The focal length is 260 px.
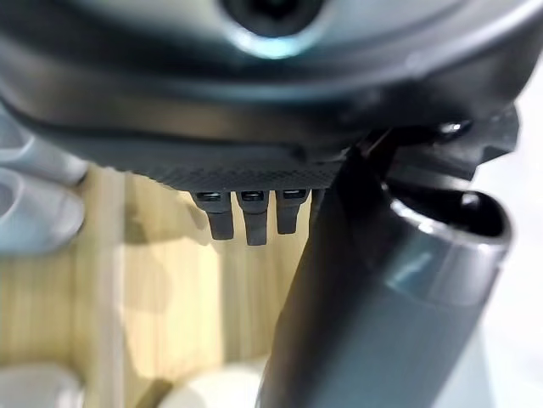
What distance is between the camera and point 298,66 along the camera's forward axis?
46 mm

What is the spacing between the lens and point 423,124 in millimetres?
55

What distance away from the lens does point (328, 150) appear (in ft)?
0.204

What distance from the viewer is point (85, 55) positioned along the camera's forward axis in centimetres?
4.4

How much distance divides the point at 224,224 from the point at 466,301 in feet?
0.412

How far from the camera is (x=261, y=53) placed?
45mm

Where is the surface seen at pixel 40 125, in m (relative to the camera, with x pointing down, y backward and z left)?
(-0.019, -0.053, 0.051)

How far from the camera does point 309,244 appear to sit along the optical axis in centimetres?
7.1

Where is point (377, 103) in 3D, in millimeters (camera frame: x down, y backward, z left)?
(-21, -50, -18)

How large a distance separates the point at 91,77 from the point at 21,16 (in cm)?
1.2

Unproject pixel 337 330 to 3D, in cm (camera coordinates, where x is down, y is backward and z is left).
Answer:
(2.6, -5.9, -1.2)

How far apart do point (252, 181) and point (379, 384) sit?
6.4 centimetres

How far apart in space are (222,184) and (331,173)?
0.036m

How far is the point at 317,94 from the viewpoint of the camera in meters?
0.048

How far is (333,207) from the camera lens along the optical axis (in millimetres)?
61

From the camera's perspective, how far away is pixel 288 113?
0.051 m

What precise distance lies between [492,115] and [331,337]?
2.37 inches

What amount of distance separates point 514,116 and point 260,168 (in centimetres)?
6.1
